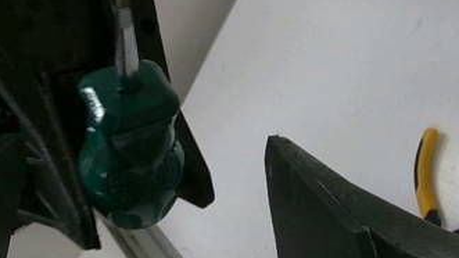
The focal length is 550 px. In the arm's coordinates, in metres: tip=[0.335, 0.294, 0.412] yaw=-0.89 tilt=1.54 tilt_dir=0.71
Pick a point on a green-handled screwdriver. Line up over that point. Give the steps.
Green-handled screwdriver: pixel (131, 156)
Spot straight below the gripper: (141, 149)
Error right in the image ≈ -0.006 m
Error up in the image ≈ 0.000 m
Image right, in the arm's axes = (cos(yaw), sin(yaw)) = (cos(-0.89), sin(-0.89)) = (0.629, -0.777)
Image up, in the arm's axes = (-sin(yaw), cos(yaw)) = (0.777, 0.629)
Move = error right × image right + error up × image up = -0.006 × (0.629, -0.777) + 0.000 × (0.777, 0.629) = (-0.004, 0.005) m
Target = tip + move = (0.335, 0.294) + (-0.004, 0.005) = (0.331, 0.299) m
Length of the move = √((-0.004)² + 0.005²) = 0.006 m
Lined up before moving (within 0.02 m)? 0.006 < 0.02, so yes
